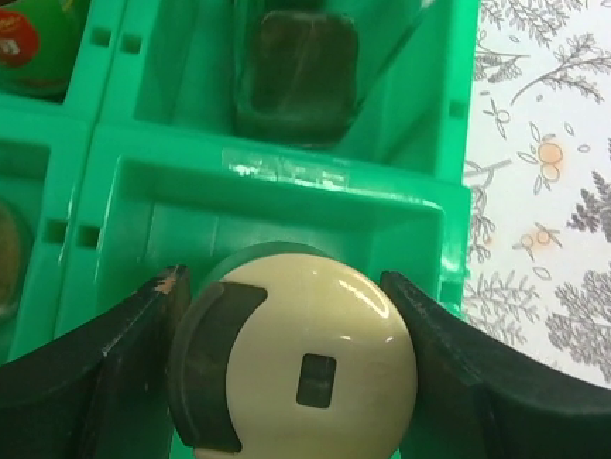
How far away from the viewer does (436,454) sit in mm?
95

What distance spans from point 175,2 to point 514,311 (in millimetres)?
202

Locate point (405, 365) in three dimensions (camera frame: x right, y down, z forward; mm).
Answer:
(19, 26, 108)

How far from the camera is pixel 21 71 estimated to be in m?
0.203

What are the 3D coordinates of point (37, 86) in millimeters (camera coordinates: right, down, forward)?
(-107, -57, 216)

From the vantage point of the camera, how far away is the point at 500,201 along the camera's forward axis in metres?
0.273

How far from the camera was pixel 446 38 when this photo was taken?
7.68 inches

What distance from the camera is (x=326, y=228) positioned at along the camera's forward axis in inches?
9.55

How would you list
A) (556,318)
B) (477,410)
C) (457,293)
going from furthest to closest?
1. (556,318)
2. (457,293)
3. (477,410)

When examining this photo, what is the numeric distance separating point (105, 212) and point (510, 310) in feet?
0.632

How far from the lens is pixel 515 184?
10.86 inches

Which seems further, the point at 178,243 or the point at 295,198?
the point at 178,243

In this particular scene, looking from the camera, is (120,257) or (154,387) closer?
(154,387)

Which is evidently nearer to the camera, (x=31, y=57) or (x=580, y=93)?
(x=31, y=57)

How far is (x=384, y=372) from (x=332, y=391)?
0.011 meters

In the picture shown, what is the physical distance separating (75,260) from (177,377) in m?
0.070

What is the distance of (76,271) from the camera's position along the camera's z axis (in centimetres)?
15.8

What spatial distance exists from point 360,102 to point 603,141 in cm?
14.9

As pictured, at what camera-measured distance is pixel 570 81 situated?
0.951 ft

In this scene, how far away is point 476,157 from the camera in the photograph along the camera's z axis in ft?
0.901

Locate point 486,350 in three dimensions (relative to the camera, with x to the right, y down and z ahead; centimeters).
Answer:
(3.0, 2.0, 9.2)

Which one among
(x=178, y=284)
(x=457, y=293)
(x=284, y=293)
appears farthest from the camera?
(x=457, y=293)

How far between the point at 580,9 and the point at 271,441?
0.966ft
